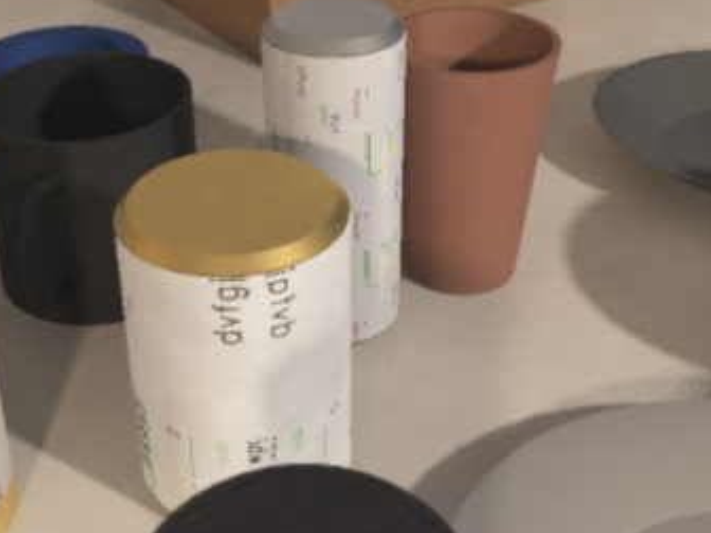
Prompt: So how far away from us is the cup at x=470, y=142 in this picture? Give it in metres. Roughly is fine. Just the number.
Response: 0.47

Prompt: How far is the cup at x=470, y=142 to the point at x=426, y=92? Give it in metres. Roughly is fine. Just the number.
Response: 0.03

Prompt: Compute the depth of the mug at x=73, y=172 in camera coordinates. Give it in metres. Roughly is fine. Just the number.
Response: 0.46

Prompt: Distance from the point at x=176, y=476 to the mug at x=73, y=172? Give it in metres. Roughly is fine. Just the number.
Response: 0.13

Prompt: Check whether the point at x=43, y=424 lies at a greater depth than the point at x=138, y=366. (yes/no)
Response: yes

